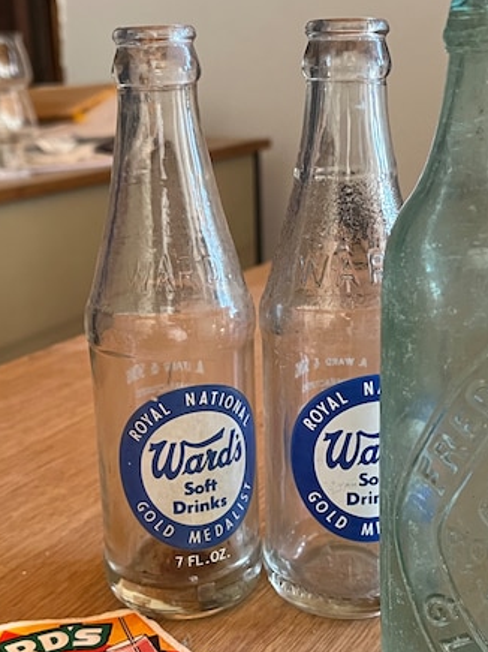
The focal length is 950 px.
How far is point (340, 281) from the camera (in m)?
0.394
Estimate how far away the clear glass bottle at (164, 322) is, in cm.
40.1
